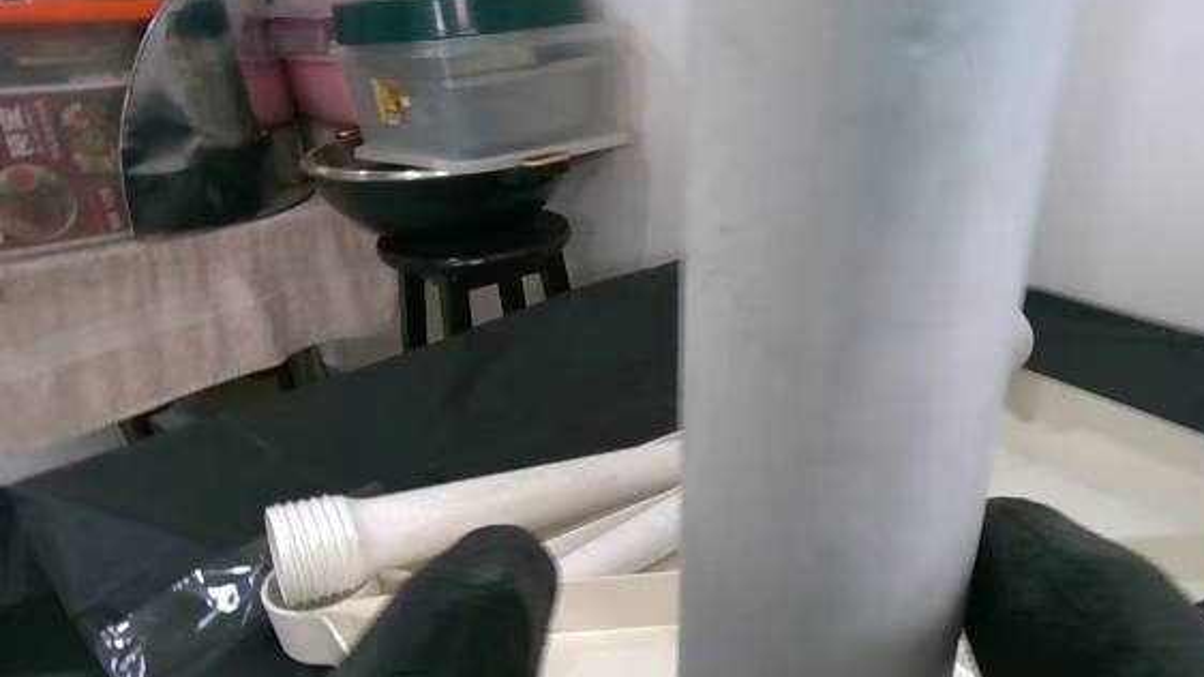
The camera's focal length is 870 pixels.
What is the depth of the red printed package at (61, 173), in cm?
89.7
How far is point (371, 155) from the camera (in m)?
1.017
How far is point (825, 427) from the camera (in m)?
0.074
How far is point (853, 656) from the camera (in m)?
0.083
